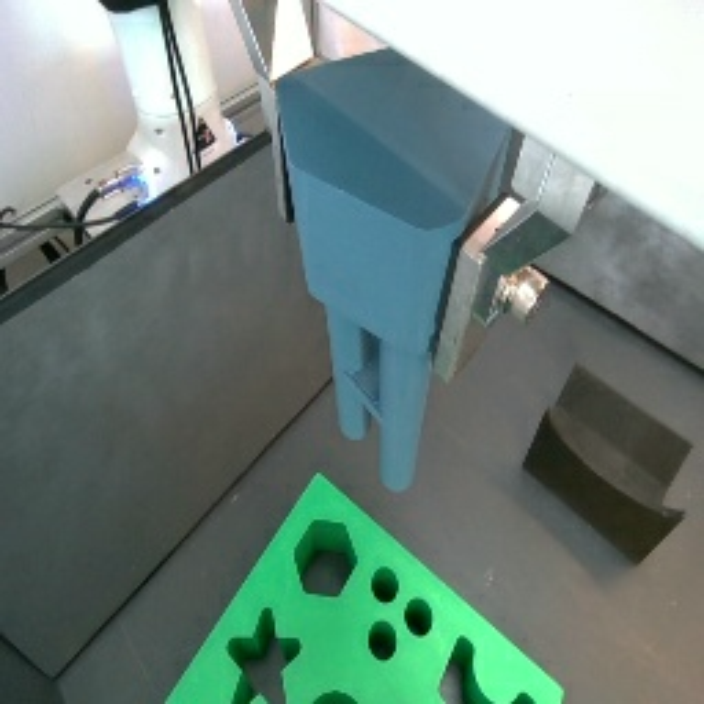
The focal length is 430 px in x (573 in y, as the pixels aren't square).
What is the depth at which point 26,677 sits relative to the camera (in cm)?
34.2

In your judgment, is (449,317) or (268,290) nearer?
(449,317)

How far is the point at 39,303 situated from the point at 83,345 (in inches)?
1.63

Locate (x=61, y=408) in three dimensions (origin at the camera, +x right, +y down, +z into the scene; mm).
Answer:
(-243, 35, 368)

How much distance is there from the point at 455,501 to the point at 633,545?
0.16m

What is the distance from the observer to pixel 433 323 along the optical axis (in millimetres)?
133

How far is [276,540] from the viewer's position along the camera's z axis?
369 millimetres

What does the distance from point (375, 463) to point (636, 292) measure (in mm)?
375

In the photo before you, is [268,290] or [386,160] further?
[268,290]

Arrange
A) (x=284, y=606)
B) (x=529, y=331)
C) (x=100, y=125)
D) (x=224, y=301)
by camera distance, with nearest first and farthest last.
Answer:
(x=284, y=606) < (x=224, y=301) < (x=529, y=331) < (x=100, y=125)

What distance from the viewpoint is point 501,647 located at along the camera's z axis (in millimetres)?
323

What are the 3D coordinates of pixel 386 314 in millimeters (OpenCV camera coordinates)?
(13, -9, 135)

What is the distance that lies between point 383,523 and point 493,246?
351 mm

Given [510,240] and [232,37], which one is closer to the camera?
[510,240]

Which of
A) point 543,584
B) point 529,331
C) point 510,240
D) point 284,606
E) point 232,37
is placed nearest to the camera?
point 510,240

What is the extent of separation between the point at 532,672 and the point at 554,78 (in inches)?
13.37

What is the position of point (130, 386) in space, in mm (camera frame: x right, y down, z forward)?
(-197, 22, 397)

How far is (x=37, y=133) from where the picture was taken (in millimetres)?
738

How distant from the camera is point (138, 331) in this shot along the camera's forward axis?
0.40 m

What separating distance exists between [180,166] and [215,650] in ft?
1.51

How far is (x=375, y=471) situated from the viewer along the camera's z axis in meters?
0.46

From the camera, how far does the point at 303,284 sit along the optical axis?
19.43 inches

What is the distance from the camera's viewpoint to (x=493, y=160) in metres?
0.12
